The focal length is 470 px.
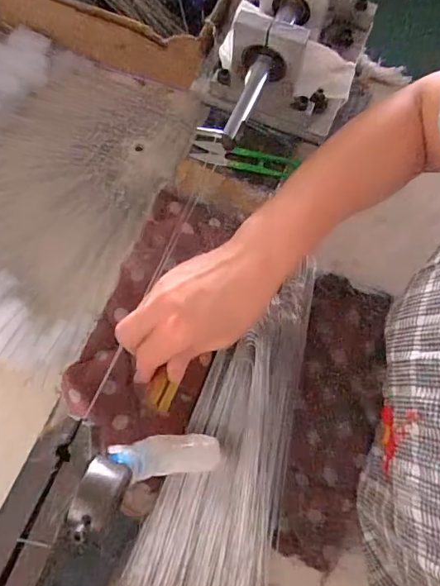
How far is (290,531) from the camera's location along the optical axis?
41.8 cm

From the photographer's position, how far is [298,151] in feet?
1.54

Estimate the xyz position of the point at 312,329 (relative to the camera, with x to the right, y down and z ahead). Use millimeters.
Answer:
(89, 34, 462)

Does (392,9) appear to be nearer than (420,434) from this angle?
No

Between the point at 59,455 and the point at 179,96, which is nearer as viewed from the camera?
the point at 59,455

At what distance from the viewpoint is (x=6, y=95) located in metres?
0.49

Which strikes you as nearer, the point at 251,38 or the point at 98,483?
the point at 98,483

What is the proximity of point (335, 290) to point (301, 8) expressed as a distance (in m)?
0.26

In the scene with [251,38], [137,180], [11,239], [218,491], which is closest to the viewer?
[251,38]

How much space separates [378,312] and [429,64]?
0.32m

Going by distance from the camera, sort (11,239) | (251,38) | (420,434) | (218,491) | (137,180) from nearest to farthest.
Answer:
1. (420,434)
2. (251,38)
3. (218,491)
4. (11,239)
5. (137,180)

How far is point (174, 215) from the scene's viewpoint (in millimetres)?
431

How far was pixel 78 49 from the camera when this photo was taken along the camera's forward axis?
1.763 feet

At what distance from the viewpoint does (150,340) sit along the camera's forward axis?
1.094ft

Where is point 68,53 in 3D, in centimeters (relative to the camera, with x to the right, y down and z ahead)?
(-18.2, -28.7, 52.6)

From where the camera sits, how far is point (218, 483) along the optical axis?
1.319 feet

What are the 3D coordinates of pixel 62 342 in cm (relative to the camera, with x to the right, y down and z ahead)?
(-14.8, 4.5, 44.3)

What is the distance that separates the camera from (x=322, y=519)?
419mm

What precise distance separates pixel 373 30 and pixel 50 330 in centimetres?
45.7

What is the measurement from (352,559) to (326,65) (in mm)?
437

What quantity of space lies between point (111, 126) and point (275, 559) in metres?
0.46

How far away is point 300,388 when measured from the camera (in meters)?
0.45

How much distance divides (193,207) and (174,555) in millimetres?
291
